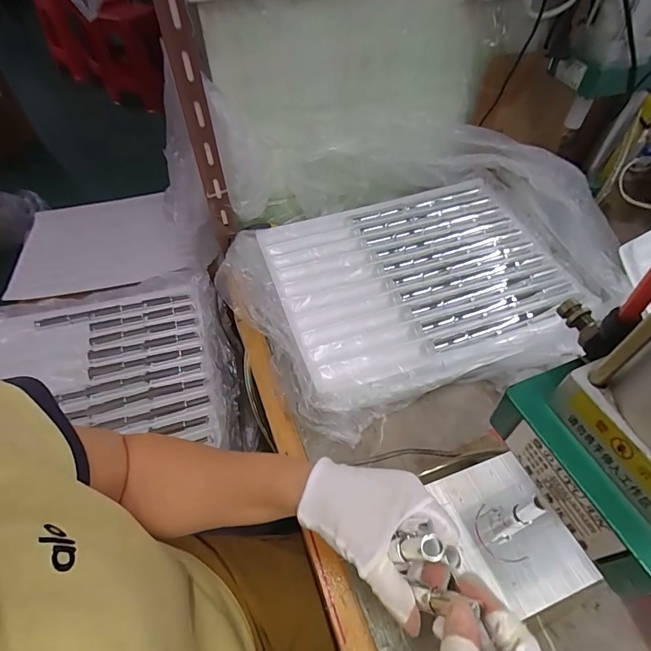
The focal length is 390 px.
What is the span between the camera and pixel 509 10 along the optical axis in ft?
1.775

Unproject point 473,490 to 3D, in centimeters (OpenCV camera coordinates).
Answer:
(14.3, 15.9, 37.8)

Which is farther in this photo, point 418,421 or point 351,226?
point 351,226

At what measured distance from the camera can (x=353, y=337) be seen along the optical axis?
511mm

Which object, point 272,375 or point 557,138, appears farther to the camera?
point 557,138

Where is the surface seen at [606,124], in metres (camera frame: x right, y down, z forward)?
(0.511, -0.364, 0.721)

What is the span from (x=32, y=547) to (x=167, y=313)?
47.6cm

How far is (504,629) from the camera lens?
22.3cm

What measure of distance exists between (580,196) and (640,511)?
51.5 centimetres

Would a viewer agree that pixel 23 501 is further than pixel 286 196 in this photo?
No

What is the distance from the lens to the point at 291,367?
1.607 ft

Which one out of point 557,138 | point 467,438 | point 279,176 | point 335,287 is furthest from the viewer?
point 557,138

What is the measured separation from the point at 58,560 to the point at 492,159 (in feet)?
2.197

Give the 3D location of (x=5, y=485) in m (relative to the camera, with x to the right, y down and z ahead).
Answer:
(-0.161, 0.081, 0.196)

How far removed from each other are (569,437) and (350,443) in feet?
0.893

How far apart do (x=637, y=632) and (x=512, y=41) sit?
0.713m

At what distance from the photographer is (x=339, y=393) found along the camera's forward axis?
44.8cm

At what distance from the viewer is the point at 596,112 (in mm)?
699

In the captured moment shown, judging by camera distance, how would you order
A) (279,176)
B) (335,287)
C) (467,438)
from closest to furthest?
(467,438) → (335,287) → (279,176)

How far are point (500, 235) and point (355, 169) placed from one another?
25.7 cm

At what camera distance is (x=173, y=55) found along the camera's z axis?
1.386 feet

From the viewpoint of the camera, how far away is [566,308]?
22.6cm

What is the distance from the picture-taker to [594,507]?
0.575 feet
